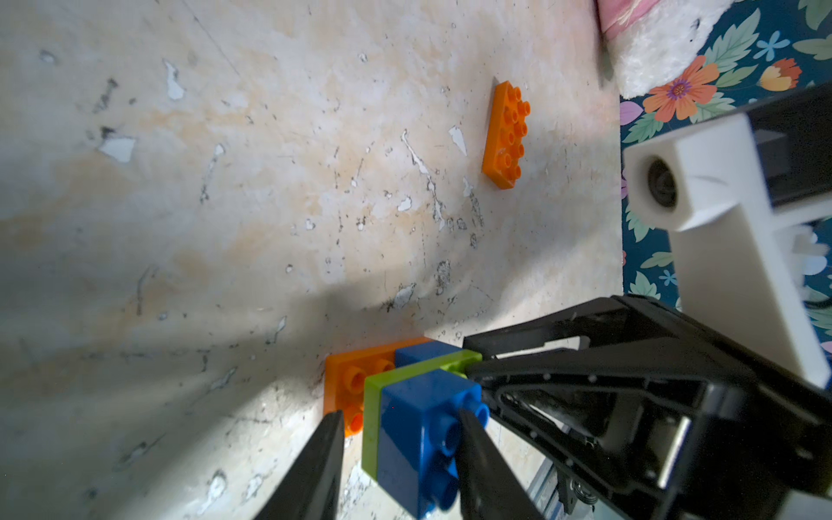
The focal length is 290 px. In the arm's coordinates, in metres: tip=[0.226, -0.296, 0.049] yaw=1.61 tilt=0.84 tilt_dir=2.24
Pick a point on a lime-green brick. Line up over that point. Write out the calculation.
Lime-green brick: at (455, 362)
Spot straight below the gripper: (401, 426)
Gap right in the picture ≈ 0.033 m
Gap up in the picture ≈ 0.011 m
Picture right, in the arm's axes = (cos(yaw), sin(yaw)) = (cos(1.61), sin(1.61)) = (-0.039, 0.999)
Picture up, in the arm's axes = (-sin(yaw), cos(yaw)) = (-0.999, -0.039)
Move = gap right · picture right + gap up · picture up = 0.033 · (-0.039, 0.999) + 0.011 · (-0.999, -0.039) = (-0.012, 0.033) m
Target = tip + move = (0.226, -0.296) + (-0.012, 0.033) = (0.214, -0.263) m
Length of the move = √((-0.012)² + 0.033²) = 0.035 m
Lined up before moving (within 0.02 m)? 0.035 ≥ 0.02, so no
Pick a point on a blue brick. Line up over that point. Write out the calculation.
Blue brick: at (420, 352)
Spot straight below the gripper: (401, 426)
Gap right in the picture ≈ 0.027 m
Gap up in the picture ≈ 0.013 m
Picture right, in the arm's axes = (cos(yaw), sin(yaw)) = (cos(1.61), sin(1.61)) = (-0.039, 0.999)
Picture up, in the arm's axes = (-sin(yaw), cos(yaw)) = (-0.999, -0.039)
Move = gap right · picture right + gap up · picture up = 0.027 · (-0.039, 0.999) + 0.013 · (-0.999, -0.039) = (-0.014, 0.026) m
Target = tip + move = (0.226, -0.296) + (-0.014, 0.026) = (0.212, -0.270) m
Length of the move = √((-0.014)² + 0.026²) = 0.030 m
Lined up before moving (within 0.02 m)? 0.030 ≥ 0.02, so no
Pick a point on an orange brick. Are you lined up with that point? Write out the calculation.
Orange brick: at (509, 109)
Spot straight below the gripper: (401, 426)
Gap right in the picture ≈ 0.117 m
Gap up in the picture ≈ 0.142 m
Picture right, in the arm's axes = (cos(yaw), sin(yaw)) = (cos(1.61), sin(1.61)) = (-0.039, 0.999)
Picture up, in the arm's axes = (-sin(yaw), cos(yaw)) = (-0.999, -0.039)
Move = gap right · picture right + gap up · picture up = 0.117 · (-0.039, 0.999) + 0.142 · (-0.999, -0.039) = (-0.146, 0.111) m
Target = tip + move = (0.226, -0.296) + (-0.146, 0.111) = (0.080, -0.185) m
Length of the move = √((-0.146)² + 0.111²) = 0.183 m
Lined up (within 0.02 m)? 0.183 ≥ 0.02, so no
